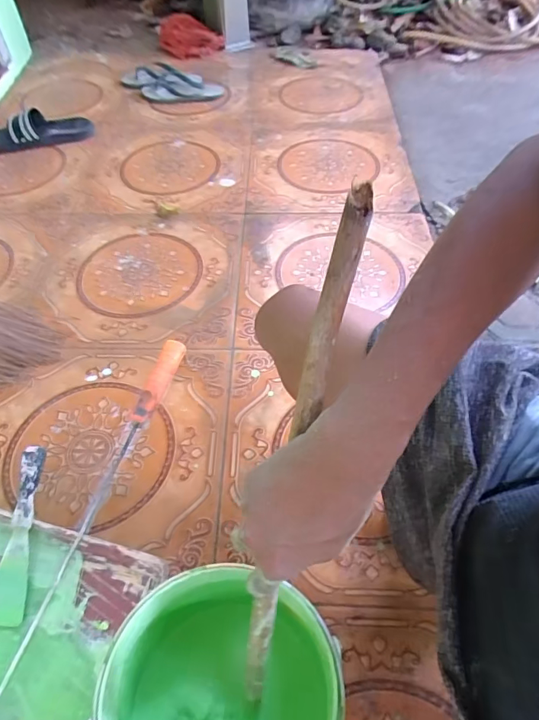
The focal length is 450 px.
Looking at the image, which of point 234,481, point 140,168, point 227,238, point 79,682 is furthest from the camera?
point 140,168

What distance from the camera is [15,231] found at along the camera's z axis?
1034 millimetres

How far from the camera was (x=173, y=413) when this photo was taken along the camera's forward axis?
2.348 feet

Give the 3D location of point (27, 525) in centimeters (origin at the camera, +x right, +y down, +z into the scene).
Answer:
(-29.8, 20.4, 53.8)

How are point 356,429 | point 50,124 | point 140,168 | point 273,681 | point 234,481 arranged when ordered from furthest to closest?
point 50,124, point 140,168, point 234,481, point 273,681, point 356,429

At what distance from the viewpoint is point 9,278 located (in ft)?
3.051

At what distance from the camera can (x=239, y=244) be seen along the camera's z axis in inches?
38.61

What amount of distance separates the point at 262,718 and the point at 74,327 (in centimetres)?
68.8

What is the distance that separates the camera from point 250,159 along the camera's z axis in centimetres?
119.5

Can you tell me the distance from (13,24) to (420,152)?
1.413 metres

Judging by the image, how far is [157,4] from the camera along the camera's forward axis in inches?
77.99

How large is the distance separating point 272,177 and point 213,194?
0.156 metres

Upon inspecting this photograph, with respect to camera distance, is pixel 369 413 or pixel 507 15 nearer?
pixel 369 413

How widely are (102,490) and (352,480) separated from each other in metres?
0.482

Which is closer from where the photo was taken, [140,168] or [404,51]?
[140,168]

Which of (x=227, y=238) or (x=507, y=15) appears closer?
(x=227, y=238)

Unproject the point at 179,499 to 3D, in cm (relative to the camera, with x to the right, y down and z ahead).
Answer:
(-12.7, 19.5, 62.1)

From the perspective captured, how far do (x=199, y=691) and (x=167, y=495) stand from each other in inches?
10.32

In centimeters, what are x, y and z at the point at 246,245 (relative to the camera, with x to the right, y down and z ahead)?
(-5.1, -24.4, 98.0)

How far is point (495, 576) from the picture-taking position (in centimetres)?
28.0

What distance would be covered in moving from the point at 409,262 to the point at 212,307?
1.333 ft

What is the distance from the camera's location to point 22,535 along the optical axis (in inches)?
21.00

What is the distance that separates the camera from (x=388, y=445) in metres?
0.265
